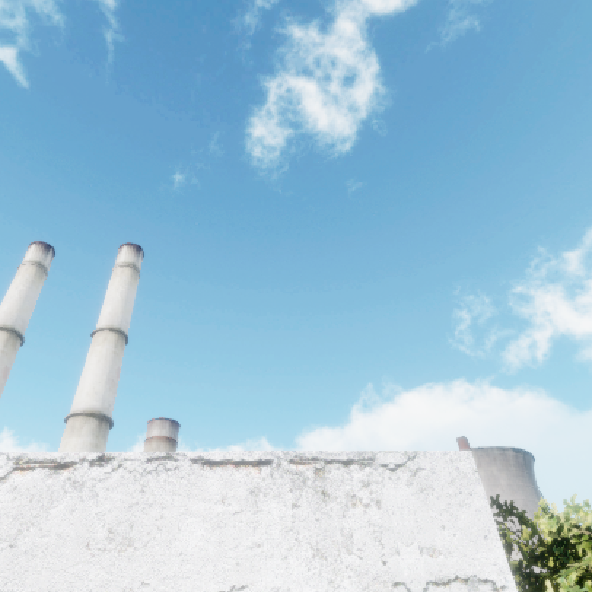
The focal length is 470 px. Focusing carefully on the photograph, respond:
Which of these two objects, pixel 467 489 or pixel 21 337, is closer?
pixel 467 489

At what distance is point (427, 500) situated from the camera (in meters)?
6.27

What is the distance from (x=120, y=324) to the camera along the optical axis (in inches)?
1226

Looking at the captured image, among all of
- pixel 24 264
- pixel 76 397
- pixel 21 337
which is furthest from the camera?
pixel 24 264

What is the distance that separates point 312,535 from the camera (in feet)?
19.1

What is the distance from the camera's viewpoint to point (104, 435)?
2635 cm

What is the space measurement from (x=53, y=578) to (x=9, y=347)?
2887 cm

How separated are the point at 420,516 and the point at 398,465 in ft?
2.21

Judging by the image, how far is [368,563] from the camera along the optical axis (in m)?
5.70

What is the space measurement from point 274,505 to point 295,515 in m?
0.28

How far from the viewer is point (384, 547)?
230 inches

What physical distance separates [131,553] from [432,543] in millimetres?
3653

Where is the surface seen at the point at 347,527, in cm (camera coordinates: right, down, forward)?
(62, 293, 594)

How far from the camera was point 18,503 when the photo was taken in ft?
18.6

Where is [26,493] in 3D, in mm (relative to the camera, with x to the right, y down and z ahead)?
(-3425, 2533, 5750)

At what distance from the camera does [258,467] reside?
631cm

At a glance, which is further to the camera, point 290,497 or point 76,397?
point 76,397

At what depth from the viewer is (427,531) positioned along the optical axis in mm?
6017

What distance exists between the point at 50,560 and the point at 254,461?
104 inches

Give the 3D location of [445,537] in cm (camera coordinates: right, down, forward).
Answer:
(184, 304, 600)

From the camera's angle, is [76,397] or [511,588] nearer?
[511,588]

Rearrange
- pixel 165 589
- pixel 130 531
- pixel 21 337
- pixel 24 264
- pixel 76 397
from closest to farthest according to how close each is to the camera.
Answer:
pixel 165 589
pixel 130 531
pixel 76 397
pixel 21 337
pixel 24 264

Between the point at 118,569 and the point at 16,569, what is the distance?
1.15 m
